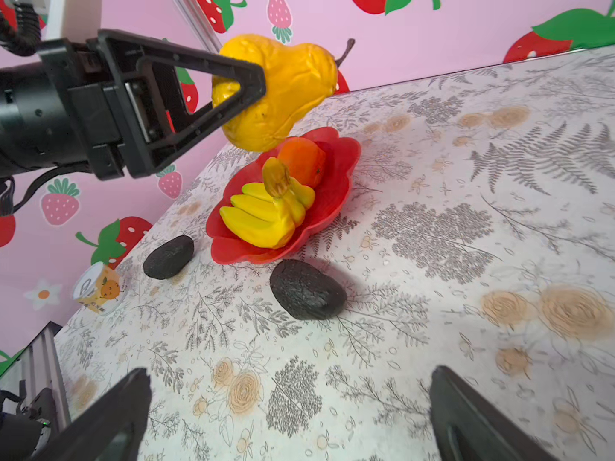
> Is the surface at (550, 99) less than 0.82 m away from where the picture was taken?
yep
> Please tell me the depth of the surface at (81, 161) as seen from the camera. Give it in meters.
About 0.157 m.
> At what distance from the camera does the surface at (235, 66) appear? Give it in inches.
Approximately 5.6 in.
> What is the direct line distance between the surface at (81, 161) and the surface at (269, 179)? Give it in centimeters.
Around 19.0 cm, point to point.
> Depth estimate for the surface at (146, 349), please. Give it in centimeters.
Looks like 41.5 cm.
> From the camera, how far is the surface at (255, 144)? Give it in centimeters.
17.7 cm or so.
